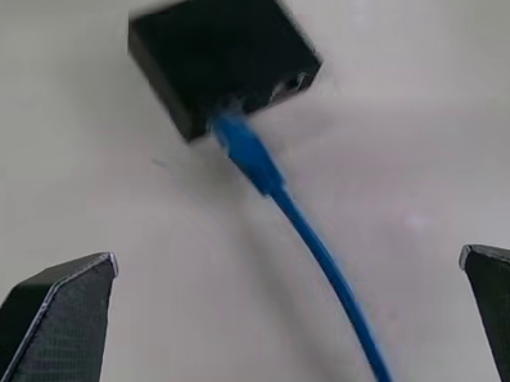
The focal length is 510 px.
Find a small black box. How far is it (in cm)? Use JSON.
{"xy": [213, 50], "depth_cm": 18.3}
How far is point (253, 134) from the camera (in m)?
0.179
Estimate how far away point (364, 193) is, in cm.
19.4
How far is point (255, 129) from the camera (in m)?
0.196
